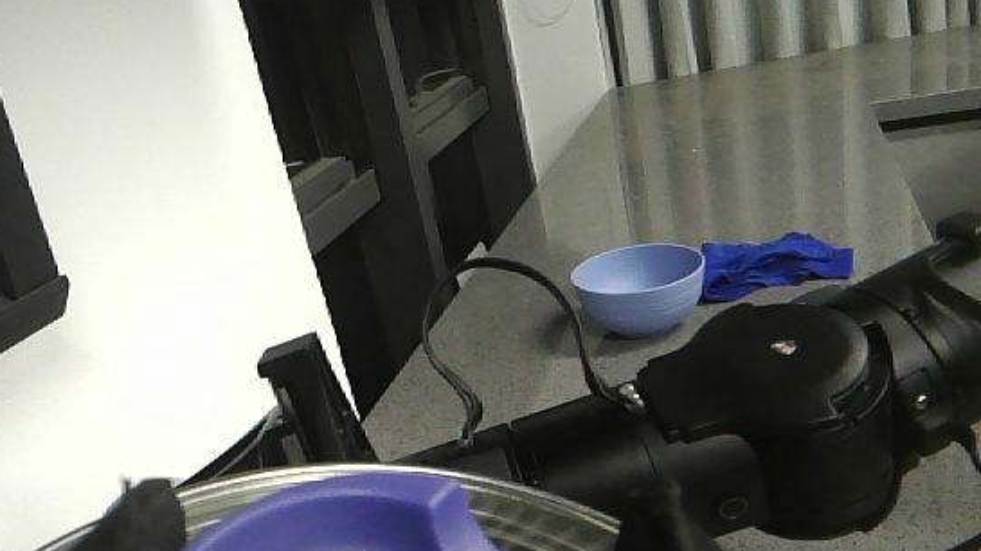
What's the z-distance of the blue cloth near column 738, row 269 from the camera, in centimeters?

approx. 103.8 cm

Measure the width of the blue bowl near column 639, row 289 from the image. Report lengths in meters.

approx. 0.129 m

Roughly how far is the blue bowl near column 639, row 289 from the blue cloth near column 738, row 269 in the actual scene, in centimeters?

approx. 12.1 cm

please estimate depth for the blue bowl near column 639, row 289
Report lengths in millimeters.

approx. 1025 mm

